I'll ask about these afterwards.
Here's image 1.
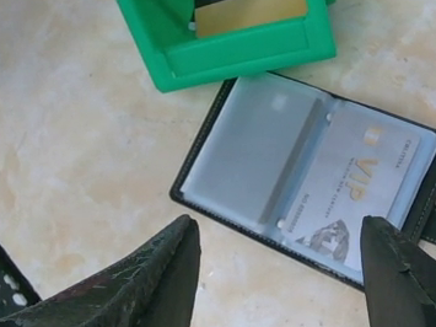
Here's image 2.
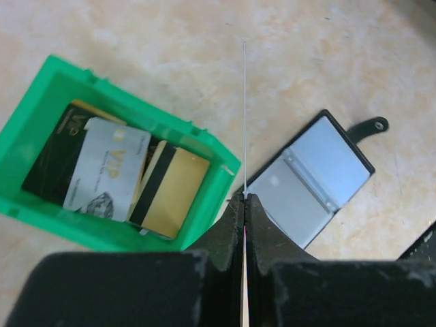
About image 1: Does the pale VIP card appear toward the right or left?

Right

